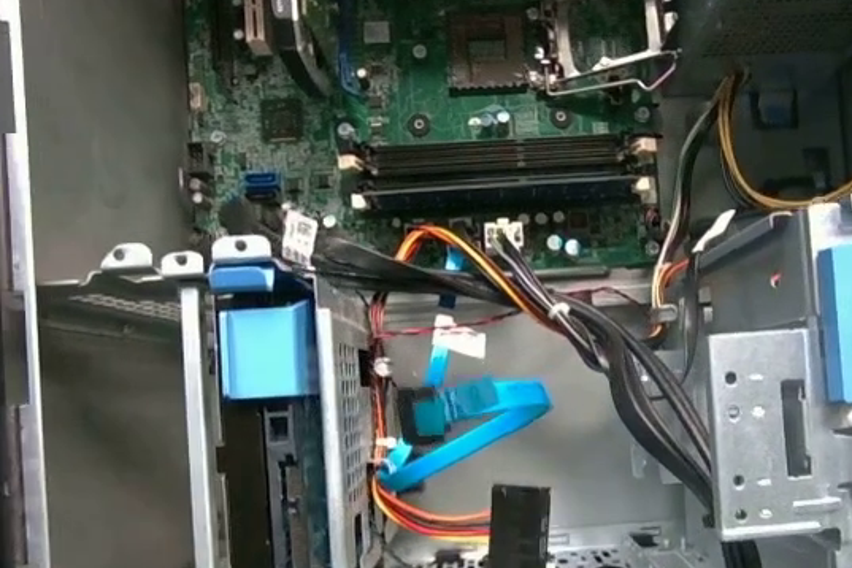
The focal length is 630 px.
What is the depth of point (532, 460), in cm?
34.7
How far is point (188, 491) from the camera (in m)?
0.30
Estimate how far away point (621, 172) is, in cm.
32.7
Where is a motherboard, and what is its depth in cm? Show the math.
Position in the image: (383, 108)
Edges: (191, 128), (654, 128)
Apparent size = 654 - 191 = 463 px
Actual size ≈ 24.3 cm
Distance from the camera = focal length * actual size / apparent size = 630 * 24.3 / 463 = 33.1 cm
